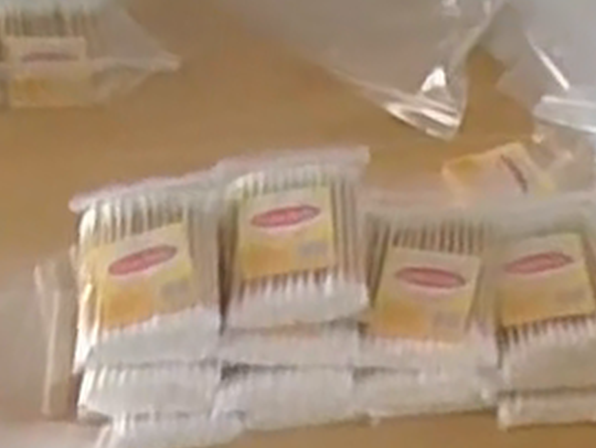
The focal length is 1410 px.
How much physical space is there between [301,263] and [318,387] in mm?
52

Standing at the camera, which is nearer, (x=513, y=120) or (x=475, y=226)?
(x=475, y=226)

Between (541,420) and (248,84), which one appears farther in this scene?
(248,84)

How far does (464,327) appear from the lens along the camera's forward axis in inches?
22.24

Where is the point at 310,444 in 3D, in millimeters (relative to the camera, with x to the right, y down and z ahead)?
(5, 95, 607)

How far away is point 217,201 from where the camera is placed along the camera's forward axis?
591 millimetres

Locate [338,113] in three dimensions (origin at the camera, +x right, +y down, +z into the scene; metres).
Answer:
(0.021, -0.057, 0.724)

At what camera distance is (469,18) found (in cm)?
71.4

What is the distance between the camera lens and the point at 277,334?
0.564 meters

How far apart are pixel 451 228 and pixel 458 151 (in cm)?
11.0

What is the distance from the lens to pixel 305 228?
578 mm

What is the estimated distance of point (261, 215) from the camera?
58.2 centimetres

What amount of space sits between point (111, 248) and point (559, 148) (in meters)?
0.237

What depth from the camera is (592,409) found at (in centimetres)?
60.1

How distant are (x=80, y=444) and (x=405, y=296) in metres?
0.150

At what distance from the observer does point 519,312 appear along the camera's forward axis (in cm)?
57.0

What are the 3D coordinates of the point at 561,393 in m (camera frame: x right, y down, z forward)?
(0.112, 0.072, 0.594)

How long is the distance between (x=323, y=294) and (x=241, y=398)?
60 mm

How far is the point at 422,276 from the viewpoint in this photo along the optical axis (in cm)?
57.9

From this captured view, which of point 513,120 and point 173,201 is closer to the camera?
point 173,201

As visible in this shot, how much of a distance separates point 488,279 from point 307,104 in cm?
18.9
